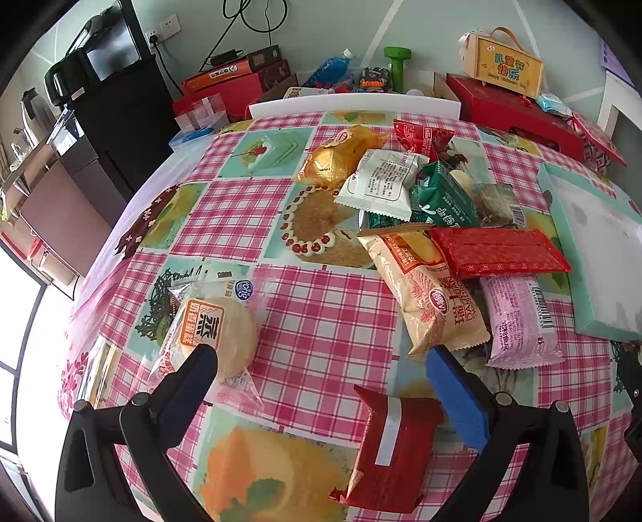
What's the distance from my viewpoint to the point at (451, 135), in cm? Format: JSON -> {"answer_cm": 22.4}
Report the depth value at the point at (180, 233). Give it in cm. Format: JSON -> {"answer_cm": 27.5}
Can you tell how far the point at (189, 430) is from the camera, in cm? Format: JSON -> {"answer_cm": 15.2}
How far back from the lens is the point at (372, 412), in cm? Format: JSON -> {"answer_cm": 12.7}
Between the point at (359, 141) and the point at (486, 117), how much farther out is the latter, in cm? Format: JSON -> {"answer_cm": 9.6}
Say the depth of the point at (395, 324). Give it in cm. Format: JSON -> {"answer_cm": 18.0}
